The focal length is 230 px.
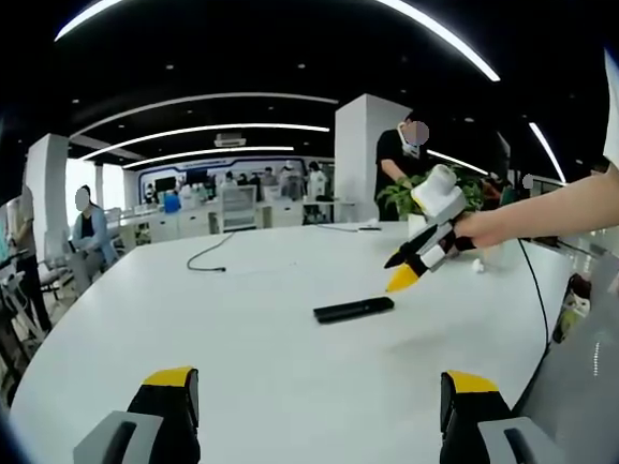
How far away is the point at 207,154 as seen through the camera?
488.9cm

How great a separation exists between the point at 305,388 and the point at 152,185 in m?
5.774

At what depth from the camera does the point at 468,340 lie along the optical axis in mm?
262

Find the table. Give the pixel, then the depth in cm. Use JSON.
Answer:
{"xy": [289, 413], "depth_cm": 17.5}

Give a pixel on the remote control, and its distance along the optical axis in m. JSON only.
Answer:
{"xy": [354, 309], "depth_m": 0.365}

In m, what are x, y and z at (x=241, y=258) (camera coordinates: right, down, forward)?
(-0.211, 0.080, 0.683)

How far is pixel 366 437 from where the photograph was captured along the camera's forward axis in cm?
14.0

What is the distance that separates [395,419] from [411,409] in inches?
0.89

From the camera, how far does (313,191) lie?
3.347 metres

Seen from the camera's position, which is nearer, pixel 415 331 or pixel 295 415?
pixel 295 415

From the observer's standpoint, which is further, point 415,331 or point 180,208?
point 180,208

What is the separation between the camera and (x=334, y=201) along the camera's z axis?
10.341ft

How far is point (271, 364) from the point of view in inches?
9.82

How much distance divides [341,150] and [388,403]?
3.779m

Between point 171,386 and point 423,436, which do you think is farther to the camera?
point 423,436

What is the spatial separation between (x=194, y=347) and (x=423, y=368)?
321 millimetres

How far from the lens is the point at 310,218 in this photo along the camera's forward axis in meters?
3.239

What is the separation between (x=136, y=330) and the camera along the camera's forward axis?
289 millimetres

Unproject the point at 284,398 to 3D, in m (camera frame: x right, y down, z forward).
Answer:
(-0.030, 0.177, 0.196)
